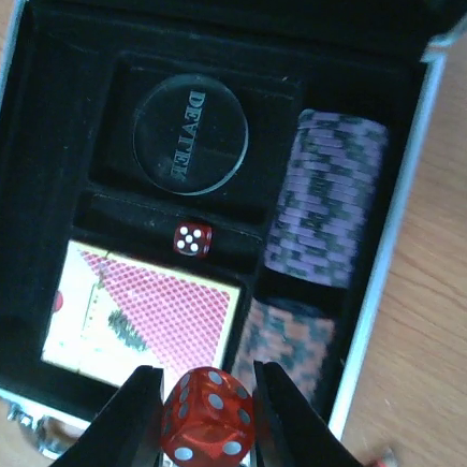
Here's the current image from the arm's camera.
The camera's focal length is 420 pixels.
[request] Ignore everything else; how wide is the red die located at (192, 236)? A rough figure will do.
[reply] 2 cm
[request] i need the depth for the red die located at (192, 236)
A rough figure will do.
[reply] 21 cm
